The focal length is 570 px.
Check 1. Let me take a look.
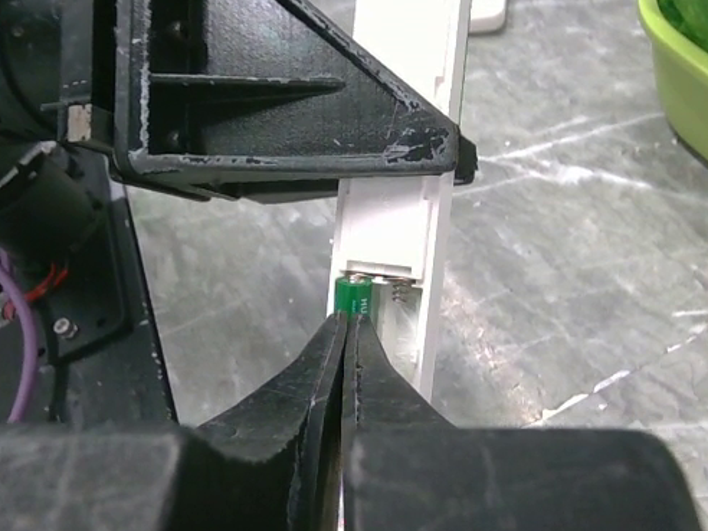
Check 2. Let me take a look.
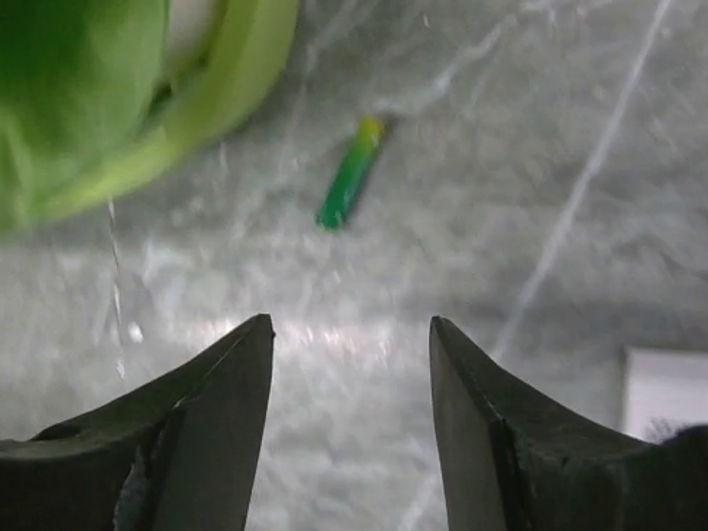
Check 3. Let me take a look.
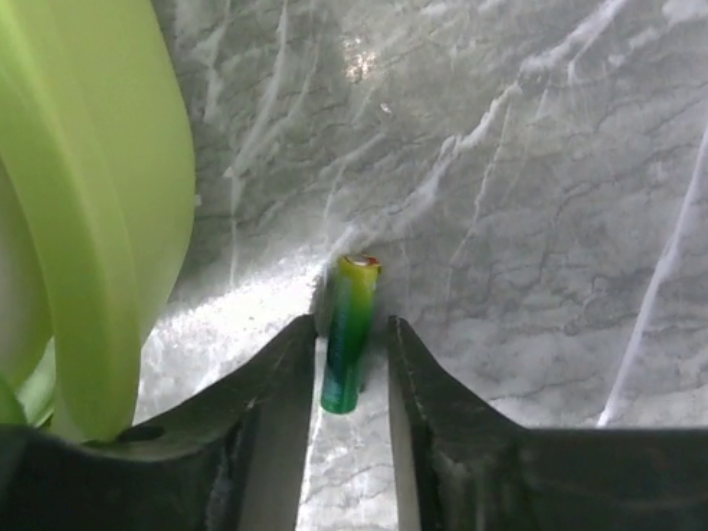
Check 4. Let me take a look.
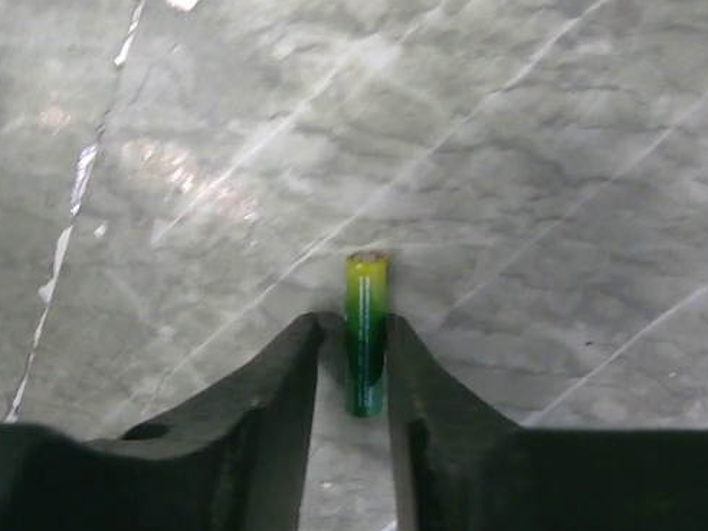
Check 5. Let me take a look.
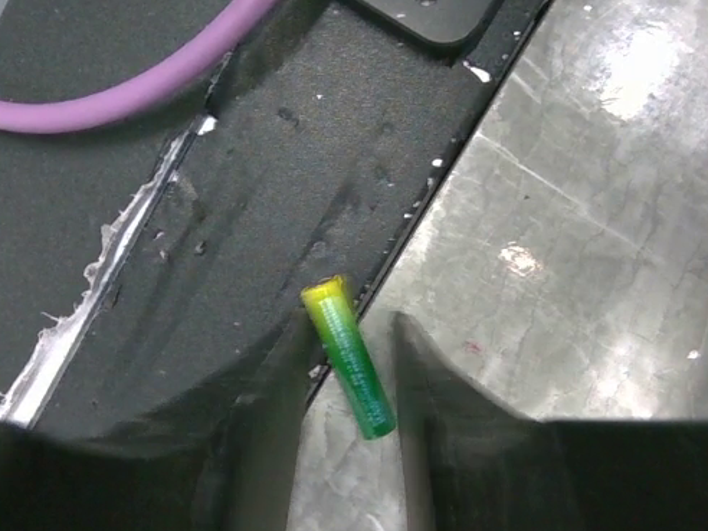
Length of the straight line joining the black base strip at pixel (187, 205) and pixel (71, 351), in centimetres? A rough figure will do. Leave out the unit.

5

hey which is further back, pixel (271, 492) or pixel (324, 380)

pixel (324, 380)

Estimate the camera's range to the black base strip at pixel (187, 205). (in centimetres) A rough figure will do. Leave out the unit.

15

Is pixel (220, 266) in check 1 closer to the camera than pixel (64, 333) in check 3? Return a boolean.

false

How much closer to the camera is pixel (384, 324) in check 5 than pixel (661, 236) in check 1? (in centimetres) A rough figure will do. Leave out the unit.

14

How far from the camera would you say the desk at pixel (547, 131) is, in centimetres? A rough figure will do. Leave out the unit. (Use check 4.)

13

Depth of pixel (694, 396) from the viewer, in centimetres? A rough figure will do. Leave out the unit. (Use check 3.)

14

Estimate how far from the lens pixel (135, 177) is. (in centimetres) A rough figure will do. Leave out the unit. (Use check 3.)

10

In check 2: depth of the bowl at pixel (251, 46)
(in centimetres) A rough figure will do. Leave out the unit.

14

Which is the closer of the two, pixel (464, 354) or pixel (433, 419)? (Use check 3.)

pixel (433, 419)

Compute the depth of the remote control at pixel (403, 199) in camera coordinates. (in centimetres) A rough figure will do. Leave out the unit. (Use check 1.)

15

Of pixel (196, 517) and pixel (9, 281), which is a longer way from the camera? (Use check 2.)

pixel (9, 281)

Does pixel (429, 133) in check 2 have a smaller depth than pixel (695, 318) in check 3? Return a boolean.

false

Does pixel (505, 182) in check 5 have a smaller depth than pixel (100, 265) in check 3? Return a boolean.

false

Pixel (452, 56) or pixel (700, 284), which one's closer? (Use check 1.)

pixel (452, 56)

